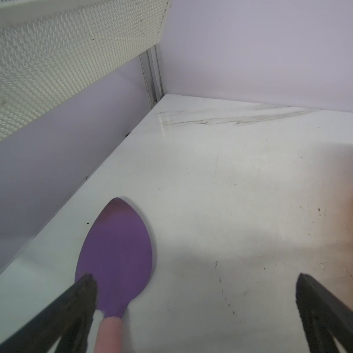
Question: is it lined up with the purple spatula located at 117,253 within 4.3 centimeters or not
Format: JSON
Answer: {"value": false}

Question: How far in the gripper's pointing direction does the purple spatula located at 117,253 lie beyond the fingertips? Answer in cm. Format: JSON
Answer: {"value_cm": 8.1}

